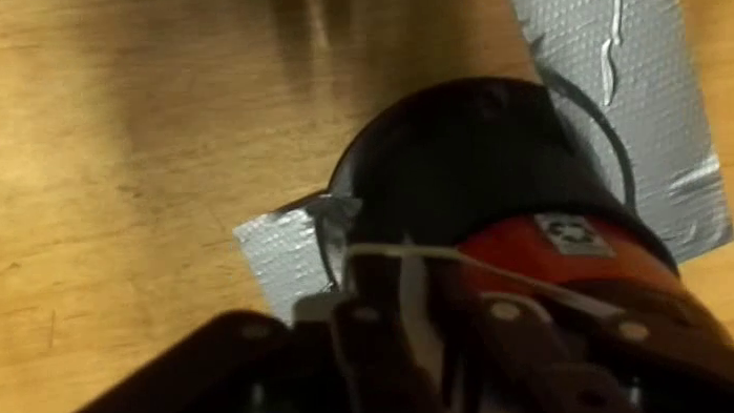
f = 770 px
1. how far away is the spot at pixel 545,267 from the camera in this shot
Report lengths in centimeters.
Around 18.6 centimeters
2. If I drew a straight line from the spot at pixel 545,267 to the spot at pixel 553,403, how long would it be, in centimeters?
Around 8.6 centimeters
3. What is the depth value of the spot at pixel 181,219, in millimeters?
Around 272 millimeters
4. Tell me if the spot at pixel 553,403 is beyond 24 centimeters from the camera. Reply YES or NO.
NO
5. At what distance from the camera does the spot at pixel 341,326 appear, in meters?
Around 0.124 meters
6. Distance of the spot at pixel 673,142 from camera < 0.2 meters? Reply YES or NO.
NO
